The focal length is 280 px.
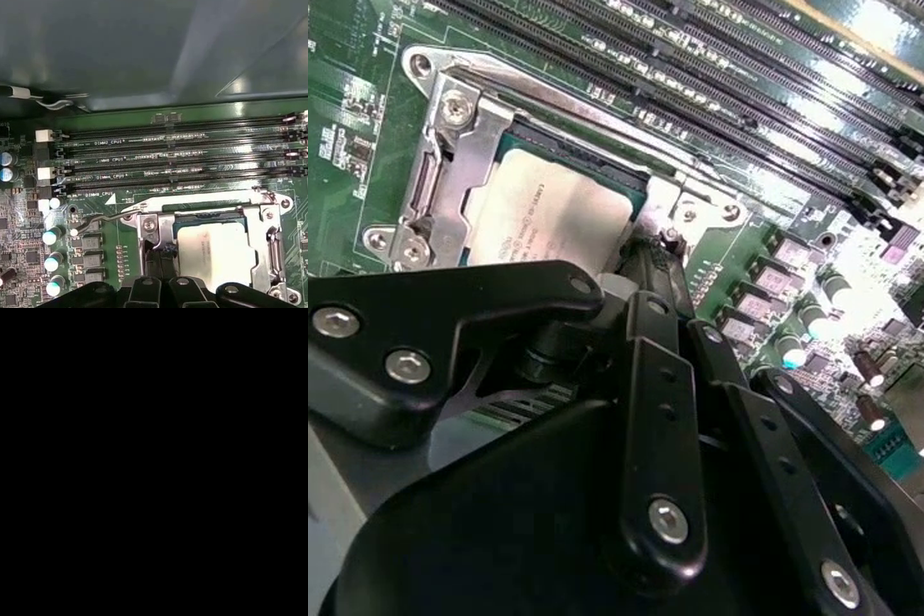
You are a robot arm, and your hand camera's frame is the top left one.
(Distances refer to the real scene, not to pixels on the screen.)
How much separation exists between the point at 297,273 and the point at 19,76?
18.4 centimetres

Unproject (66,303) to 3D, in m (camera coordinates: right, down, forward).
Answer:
(-0.028, 0.048, 0.089)

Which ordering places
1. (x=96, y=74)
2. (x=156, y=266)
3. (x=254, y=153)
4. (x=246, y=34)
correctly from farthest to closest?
(x=254, y=153) → (x=156, y=266) → (x=96, y=74) → (x=246, y=34)

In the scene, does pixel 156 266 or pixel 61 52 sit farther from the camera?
pixel 156 266

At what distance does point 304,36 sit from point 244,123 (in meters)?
0.09

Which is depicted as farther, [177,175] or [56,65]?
[177,175]

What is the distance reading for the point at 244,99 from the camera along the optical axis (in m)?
0.17

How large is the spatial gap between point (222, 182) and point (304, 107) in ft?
0.22

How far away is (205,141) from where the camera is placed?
17.0 cm

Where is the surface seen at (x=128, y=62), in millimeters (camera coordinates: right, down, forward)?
(-10, -34, 102)

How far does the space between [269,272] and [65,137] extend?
142 millimetres

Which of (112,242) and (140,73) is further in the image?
(112,242)

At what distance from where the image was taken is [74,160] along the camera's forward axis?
164 mm

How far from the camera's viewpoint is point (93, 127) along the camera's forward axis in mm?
168

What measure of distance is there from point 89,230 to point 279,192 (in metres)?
0.12

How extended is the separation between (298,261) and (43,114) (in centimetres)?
17.6

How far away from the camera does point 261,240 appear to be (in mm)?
164

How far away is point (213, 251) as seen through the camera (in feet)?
0.53

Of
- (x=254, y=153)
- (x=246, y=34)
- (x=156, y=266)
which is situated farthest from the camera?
(x=254, y=153)

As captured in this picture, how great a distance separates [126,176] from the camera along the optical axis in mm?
168

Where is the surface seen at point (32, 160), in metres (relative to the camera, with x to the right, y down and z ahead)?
(-0.073, 0.004, 0.166)

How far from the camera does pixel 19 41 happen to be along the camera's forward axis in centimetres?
8.0

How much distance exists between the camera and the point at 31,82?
0.387ft
